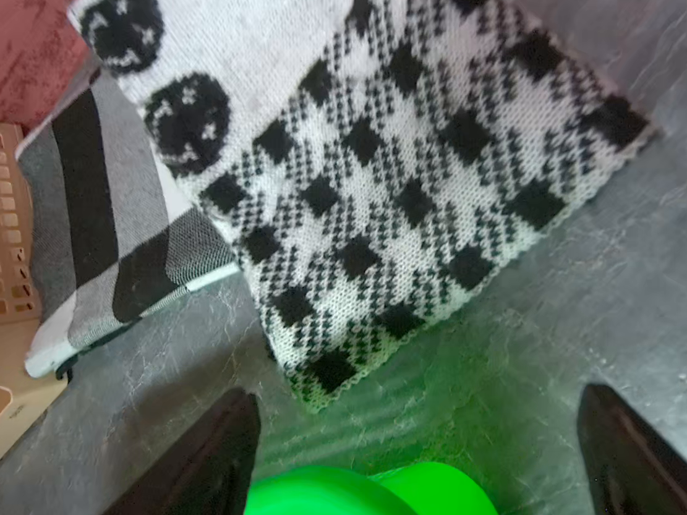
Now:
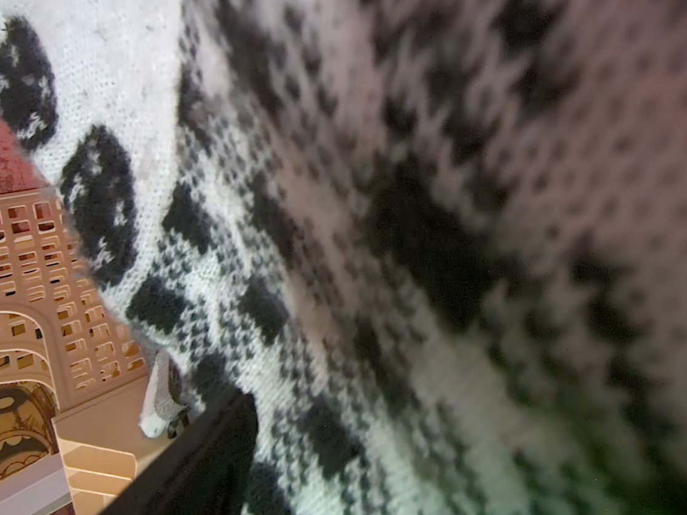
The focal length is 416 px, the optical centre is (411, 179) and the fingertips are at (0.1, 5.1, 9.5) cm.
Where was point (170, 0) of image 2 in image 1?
[325, 28]
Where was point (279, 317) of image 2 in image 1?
[332, 199]
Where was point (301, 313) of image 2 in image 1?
[355, 193]
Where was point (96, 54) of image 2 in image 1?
[223, 31]
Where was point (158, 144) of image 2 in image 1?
[265, 95]
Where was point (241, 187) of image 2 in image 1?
[342, 124]
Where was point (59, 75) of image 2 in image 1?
[171, 33]
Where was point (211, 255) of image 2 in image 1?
[282, 166]
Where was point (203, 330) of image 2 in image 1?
[256, 213]
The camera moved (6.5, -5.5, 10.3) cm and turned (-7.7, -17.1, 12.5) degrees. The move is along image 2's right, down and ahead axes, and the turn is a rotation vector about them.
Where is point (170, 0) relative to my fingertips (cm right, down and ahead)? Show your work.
In image 1: (325, 28)
Lens distortion: small
Corrected for the turn = (325, 28) rotated by (7.7, 17.1, -12.5) degrees = (411, -24)
Parallax in x = 411 - 170 = 241 px
Pixels from centre = 411 - 411 = 0 px
Depth = (focal length * move right - pixels from centre * move ahead) / parallax = (416 * 6.5 - 0 * 10.3) / 241 = (2704 - 0) / 241 = 2704 / 241 = 11.2 cm
Right of the camera: about -6.5 cm
Down from the camera: about -4.5 cm
Offset = (right, down, depth) - fingertips = (-6.5, -4.5, 11.2) - (0.1, 5.1, 9.5) = (-6.6, -9.6, 1.7) cm
Between the fingers? no
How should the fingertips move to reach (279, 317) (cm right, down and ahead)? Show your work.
In image 1: (332, 199)
Lens distortion: small
Corrected for the turn = (332, 199) rotated by (7.7, 17.1, -12.5) degrees = (456, 146)
Parallax in x = 456 - 279 = 177 px
Pixels from centre = 456 - 411 = 45 px
Depth = (focal length * move right - pixels from centre * move ahead) / parallax = (416 * 6.5 - 45 * 10.3) / 177 = (2704 - 463.5) / 177 = 2240.5 / 177 = 12.7 cm
Right of the camera: about -4.0 cm
Down from the camera: about 3.9 cm
Offset = (right, down, depth) - fingertips = (-4.0, 3.9, 12.7) - (0.1, 5.1, 9.5) = (-4.1, -1.2, 3.2) cm
Between the fingers? no
